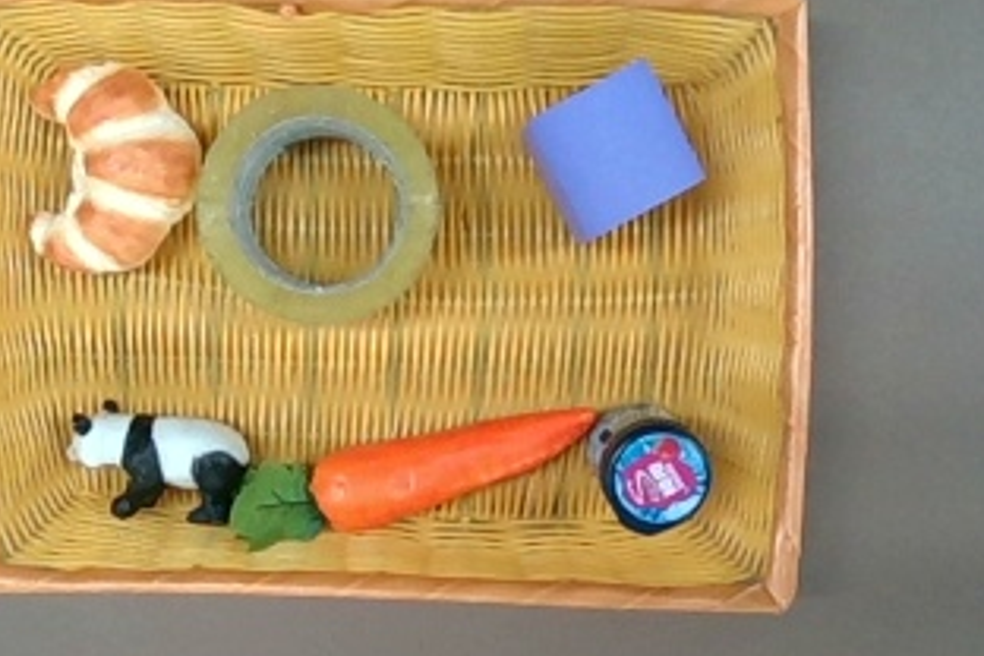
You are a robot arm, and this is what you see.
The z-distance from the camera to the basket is 61.0 centimeters.
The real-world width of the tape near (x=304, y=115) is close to 11.0 centimeters.
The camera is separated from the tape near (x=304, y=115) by 55.8 centimeters.
